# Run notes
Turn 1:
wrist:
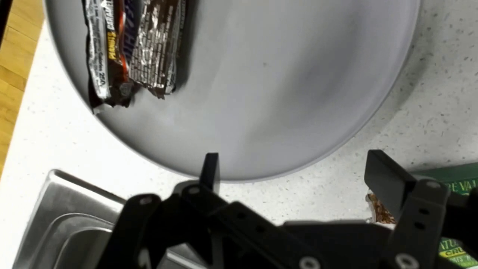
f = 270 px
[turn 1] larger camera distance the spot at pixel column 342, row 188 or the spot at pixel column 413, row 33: the spot at pixel column 342, row 188
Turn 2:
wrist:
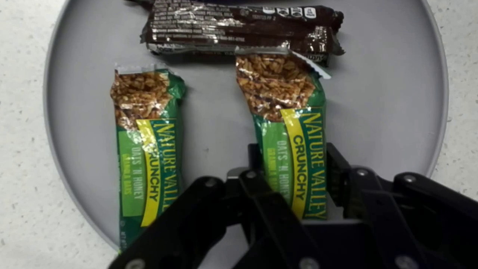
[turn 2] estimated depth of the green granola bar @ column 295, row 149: 15 centimeters
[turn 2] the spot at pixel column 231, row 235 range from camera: 20 centimeters
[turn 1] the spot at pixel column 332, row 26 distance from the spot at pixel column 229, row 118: 11 centimeters
